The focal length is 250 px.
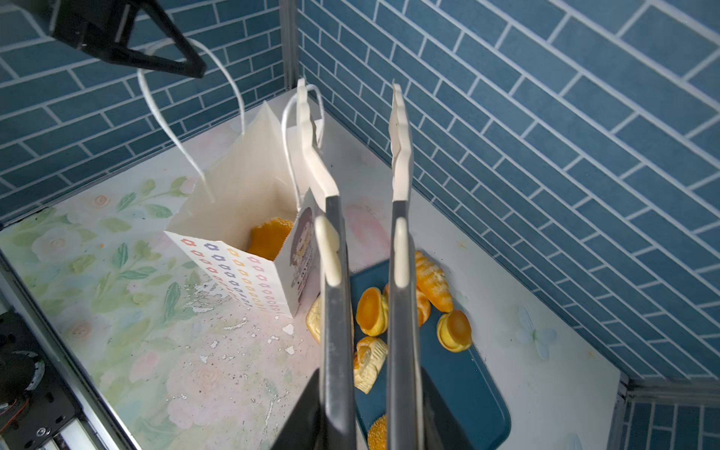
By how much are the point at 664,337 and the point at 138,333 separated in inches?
39.56

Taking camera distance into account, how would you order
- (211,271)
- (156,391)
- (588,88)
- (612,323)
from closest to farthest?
(211,271), (588,88), (156,391), (612,323)

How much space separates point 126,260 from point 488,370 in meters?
0.746

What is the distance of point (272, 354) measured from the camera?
1.521 ft

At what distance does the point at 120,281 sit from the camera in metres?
0.461

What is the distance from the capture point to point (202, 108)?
0.653 m

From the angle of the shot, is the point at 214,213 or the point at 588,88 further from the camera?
the point at 588,88

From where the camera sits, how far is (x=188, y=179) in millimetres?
570

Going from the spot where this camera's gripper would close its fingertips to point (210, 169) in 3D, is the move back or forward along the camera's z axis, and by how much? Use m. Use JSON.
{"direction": "forward", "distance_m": 0.219}

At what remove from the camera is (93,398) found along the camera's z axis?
1.278 ft

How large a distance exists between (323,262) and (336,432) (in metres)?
0.041

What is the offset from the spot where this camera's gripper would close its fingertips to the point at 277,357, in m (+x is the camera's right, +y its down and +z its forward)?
(-0.162, 0.157, 0.368)

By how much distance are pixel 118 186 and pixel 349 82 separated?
1.870 ft

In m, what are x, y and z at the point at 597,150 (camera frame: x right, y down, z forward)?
(0.374, -0.130, 0.410)

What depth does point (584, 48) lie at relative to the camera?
1.163 ft

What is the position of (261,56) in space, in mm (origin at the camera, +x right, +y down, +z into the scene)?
(-282, -449, 678)

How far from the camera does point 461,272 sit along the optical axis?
0.625 meters

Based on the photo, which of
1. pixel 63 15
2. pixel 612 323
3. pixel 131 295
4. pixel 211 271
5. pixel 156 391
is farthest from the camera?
pixel 612 323

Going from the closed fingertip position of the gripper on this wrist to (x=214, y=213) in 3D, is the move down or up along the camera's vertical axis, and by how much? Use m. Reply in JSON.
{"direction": "up", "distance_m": 0.078}

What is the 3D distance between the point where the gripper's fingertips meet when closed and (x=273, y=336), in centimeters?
43.8

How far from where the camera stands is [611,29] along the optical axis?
0.330 metres

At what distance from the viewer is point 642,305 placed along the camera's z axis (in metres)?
0.506

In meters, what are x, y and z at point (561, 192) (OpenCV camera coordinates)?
(0.370, -0.077, 0.482)

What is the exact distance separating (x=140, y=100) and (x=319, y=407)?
2.413 feet

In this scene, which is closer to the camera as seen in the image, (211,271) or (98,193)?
(211,271)

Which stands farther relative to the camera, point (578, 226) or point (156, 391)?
point (578, 226)

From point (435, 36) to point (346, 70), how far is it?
0.855 feet
